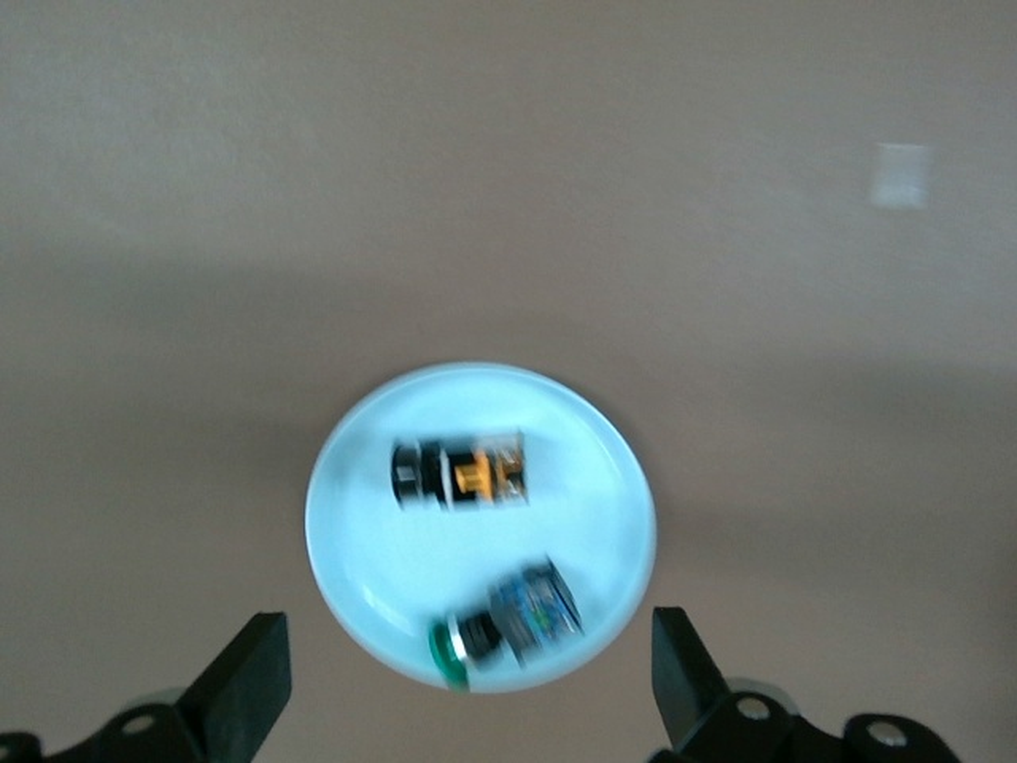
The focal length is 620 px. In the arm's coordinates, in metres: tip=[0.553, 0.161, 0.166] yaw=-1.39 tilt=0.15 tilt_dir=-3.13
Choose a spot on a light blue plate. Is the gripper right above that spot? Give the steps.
Light blue plate: at (393, 568)
Going straight down, the gripper lands at: (501, 428)
Error right in the image ~ -0.064 m
Error up in the image ~ -0.081 m
Image right, in the arm's axes = (cos(yaw), sin(yaw)) = (cos(-1.39), sin(-1.39)) = (0.180, -0.984)
Image up, in the arm's axes = (-sin(yaw), cos(yaw)) = (0.984, 0.180)
Move = error right * image right + error up * image up = -0.064 * (0.180, -0.984) + (-0.081) * (0.984, 0.180) = (-0.091, 0.048) m
Goal = tip + move = (0.553, 0.161) + (-0.091, 0.048) = (0.462, 0.209) m
Distance to move = sqrt((-0.091)**2 + 0.048**2) = 0.103 m
Lined up (within 0.02 m)? 0.103 >= 0.02, so no
